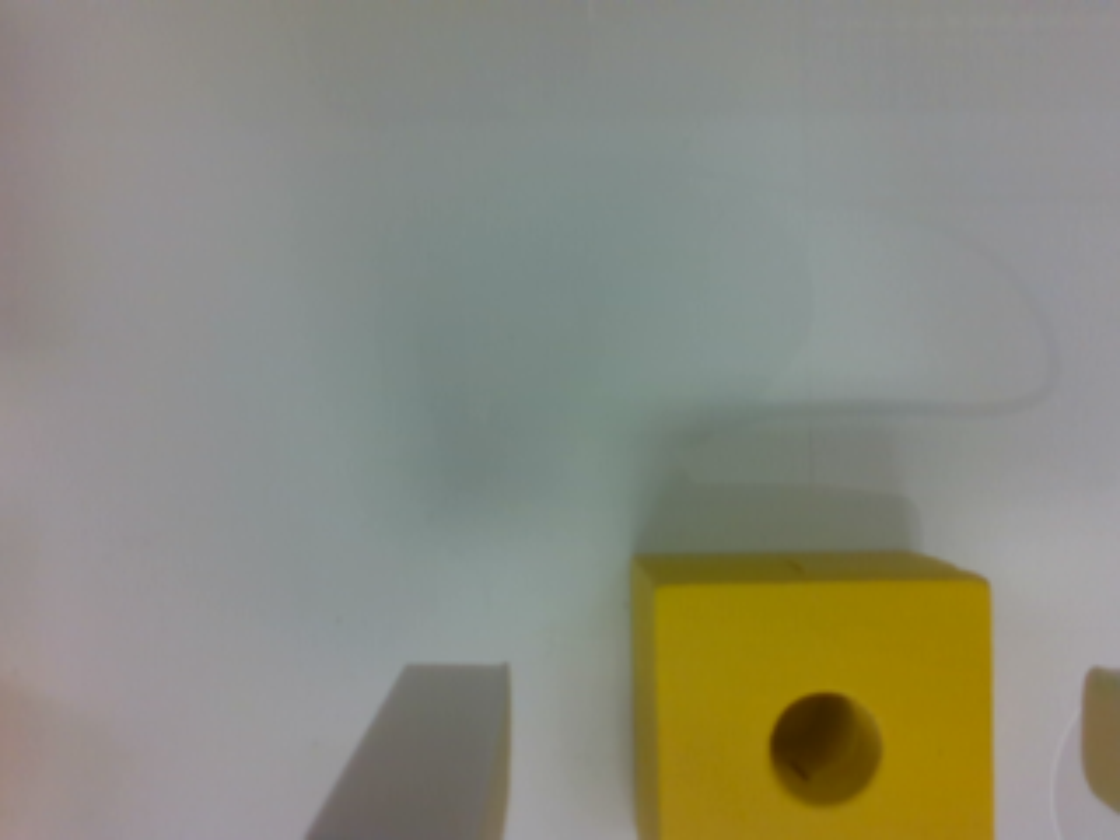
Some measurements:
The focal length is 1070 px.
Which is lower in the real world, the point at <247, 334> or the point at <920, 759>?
The point at <247, 334>

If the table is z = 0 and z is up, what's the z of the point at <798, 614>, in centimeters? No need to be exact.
Approx. 3cm

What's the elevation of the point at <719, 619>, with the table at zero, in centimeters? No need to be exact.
Approx. 3cm

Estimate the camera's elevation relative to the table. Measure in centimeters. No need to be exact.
Approx. 19cm

